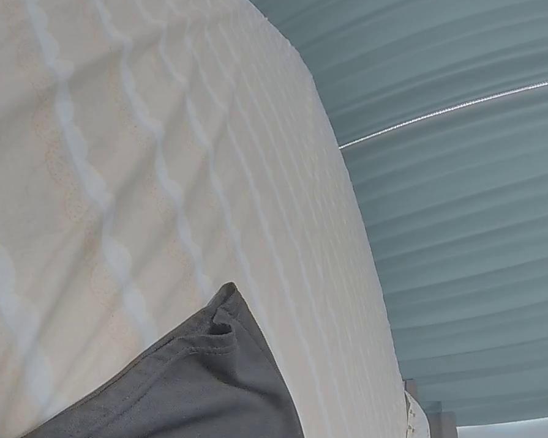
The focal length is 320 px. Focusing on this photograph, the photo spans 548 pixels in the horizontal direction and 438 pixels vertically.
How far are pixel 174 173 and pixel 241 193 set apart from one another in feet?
0.376

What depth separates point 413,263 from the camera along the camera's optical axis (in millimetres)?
1624

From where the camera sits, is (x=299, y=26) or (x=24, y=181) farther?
(x=299, y=26)

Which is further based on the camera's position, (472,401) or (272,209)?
(472,401)

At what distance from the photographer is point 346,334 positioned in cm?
61.0

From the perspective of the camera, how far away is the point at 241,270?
313mm

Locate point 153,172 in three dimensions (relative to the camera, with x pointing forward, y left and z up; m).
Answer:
(0.239, 0.091, 0.039)

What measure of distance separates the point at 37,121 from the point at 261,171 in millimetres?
314

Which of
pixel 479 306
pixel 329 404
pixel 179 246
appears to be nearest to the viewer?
pixel 179 246

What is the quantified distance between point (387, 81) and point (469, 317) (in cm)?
124.6

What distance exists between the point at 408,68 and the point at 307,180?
1.243 metres

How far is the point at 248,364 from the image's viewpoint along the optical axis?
0.247 metres

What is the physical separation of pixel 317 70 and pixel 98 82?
5.385 feet

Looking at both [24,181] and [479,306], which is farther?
[479,306]

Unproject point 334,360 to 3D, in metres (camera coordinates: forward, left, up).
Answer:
(0.500, -0.108, -0.231)

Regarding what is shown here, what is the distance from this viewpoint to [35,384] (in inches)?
4.15

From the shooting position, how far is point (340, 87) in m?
1.644

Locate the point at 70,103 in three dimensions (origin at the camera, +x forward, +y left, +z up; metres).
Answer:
(0.186, 0.128, 0.085)

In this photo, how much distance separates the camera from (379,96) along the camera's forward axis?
1.589 metres

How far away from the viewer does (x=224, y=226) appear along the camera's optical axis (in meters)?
0.310

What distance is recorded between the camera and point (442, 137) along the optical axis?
151.1 centimetres

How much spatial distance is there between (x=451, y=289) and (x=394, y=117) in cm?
89.2

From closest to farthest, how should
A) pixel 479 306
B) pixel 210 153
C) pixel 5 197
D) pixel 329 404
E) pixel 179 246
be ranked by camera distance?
pixel 5 197
pixel 179 246
pixel 210 153
pixel 329 404
pixel 479 306
